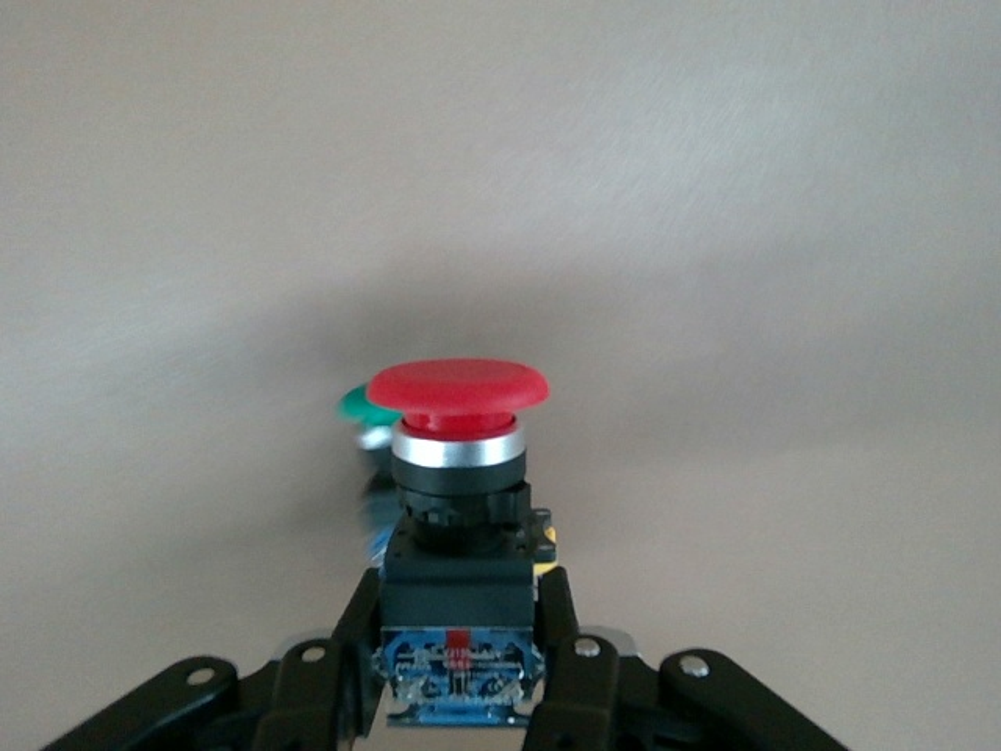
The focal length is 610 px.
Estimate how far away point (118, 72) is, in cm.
23.4
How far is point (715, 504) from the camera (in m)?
0.257
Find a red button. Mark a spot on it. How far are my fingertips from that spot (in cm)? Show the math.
Where the fingertips would meet: pixel (464, 598), depth ≈ 16.4 cm
Red button: pixel (449, 399), depth ≈ 13.5 cm
Forward = object depth − fingertip depth = 13.5 − 16.4 = -2.9 cm
Right of the fingertips ≈ -0.1 cm
Down from the fingertips ≈ -5.5 cm
Straight-line distance = √(forward² + right² + down²) = √((-2.9)² + (-0.1)² + (-5.5)²) = 6.2 cm
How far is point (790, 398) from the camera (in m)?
0.245
